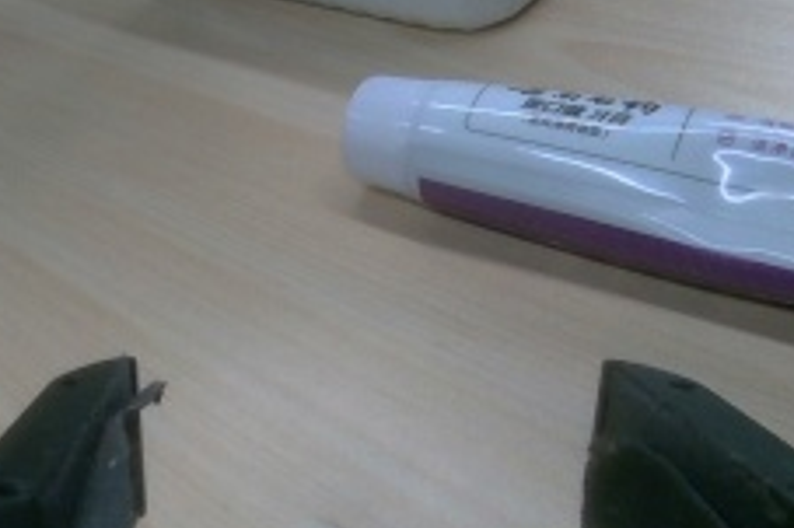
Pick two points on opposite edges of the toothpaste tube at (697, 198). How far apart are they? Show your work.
Physical size ~ 3.4 cm
Edges: (682, 279), (713, 114)
Size in pixels = sqrt((713 - 682)**2 + (279 - 114)**2) = 168 px
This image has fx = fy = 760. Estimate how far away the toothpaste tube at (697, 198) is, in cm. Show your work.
Depth = focal length * physical size / size in pixels = 760 * 3.4 / 168 = 15.4 cm
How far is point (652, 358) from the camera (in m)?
0.159
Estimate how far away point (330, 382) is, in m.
0.173
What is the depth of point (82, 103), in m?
0.266
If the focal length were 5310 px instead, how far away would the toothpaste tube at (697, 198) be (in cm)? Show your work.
Depth = focal length * physical size / size in pixels = 5310 * 3.4 / 168 = 107.5 cm
